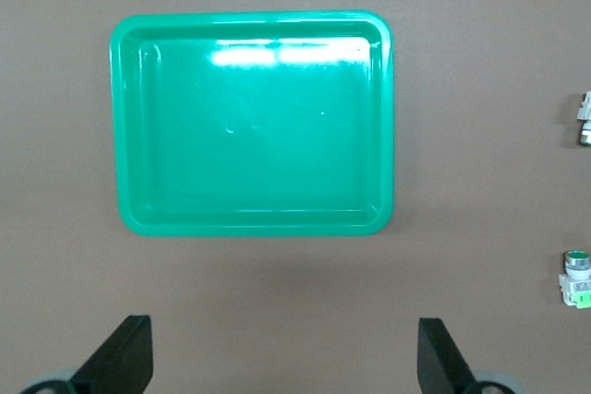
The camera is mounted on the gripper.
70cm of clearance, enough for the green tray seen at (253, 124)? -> Yes.
